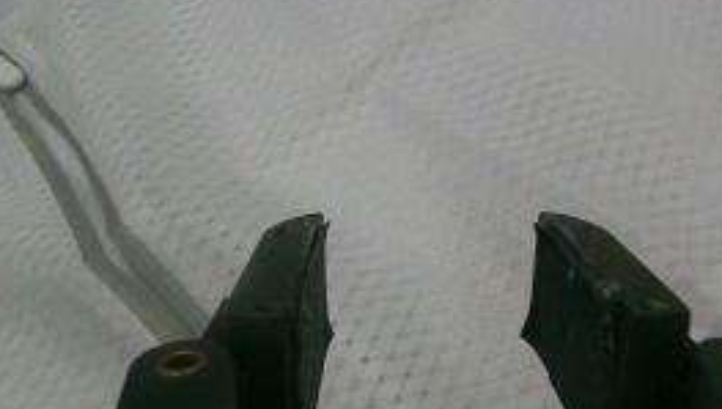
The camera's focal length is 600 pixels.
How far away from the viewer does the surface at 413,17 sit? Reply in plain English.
Close to 0.237 meters.
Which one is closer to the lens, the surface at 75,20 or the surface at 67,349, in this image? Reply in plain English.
The closer one is the surface at 67,349.
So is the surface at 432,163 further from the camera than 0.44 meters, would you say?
no
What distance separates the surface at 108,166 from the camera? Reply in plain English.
I'd say 0.213 meters.
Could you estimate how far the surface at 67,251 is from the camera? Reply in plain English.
Looks like 0.210 meters.
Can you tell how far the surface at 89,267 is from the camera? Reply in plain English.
0.205 meters from the camera.
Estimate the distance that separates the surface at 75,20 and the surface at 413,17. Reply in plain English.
About 0.142 meters.
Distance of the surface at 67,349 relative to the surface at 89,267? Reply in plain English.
They're about 0.028 meters apart.
